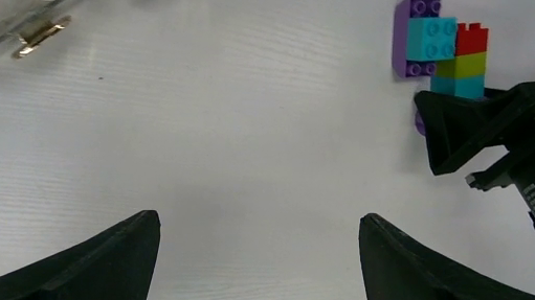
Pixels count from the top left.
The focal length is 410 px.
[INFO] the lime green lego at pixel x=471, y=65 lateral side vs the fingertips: right
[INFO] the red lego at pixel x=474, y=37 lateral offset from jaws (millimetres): 169 right
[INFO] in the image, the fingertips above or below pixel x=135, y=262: above
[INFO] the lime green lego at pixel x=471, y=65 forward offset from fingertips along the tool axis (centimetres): 19.9
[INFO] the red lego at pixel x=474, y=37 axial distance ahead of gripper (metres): 0.212
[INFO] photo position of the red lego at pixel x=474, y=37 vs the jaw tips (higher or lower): higher
